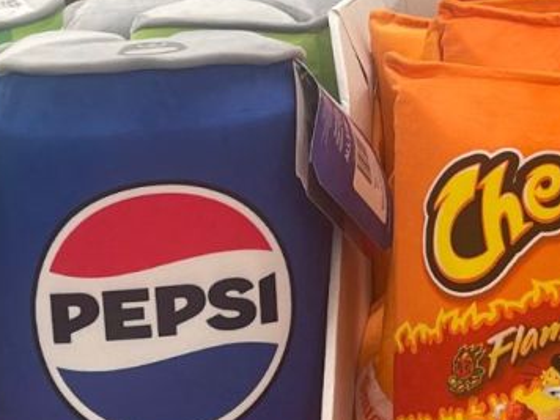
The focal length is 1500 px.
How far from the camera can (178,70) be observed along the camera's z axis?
1.30 m

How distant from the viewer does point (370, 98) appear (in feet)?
5.28

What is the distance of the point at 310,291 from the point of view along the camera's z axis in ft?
4.43

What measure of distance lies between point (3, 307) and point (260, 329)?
0.75 ft

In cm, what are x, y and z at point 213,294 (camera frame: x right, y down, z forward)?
(-6, 7, 131)

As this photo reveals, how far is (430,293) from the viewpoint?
1324 millimetres

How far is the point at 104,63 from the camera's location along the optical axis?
129 centimetres

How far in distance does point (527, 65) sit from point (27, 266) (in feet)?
1.78

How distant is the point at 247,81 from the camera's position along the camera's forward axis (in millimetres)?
1313

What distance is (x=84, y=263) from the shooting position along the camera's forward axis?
130cm

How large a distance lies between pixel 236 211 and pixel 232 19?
27 centimetres

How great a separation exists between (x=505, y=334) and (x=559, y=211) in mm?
116

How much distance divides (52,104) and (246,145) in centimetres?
17

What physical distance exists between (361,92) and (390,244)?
208 mm

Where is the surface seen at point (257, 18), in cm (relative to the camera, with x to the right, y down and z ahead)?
(-2, -19, 150)

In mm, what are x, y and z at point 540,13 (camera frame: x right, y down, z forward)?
(282, -213, 1639)

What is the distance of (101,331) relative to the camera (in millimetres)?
1307

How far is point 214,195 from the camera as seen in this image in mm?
1298
